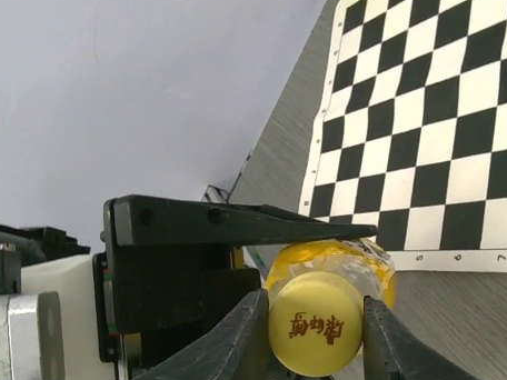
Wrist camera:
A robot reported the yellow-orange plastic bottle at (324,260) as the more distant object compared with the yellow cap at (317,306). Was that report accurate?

yes

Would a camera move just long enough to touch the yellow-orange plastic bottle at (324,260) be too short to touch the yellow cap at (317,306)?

no

